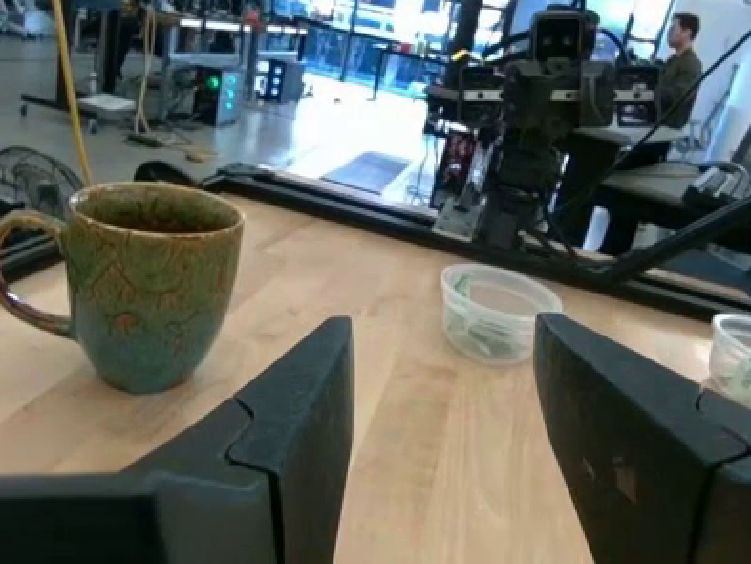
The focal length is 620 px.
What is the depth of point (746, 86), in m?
4.934
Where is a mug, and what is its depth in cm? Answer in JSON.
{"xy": [146, 238], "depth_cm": 34.2}
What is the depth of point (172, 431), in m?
0.366
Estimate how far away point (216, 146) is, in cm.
452.5
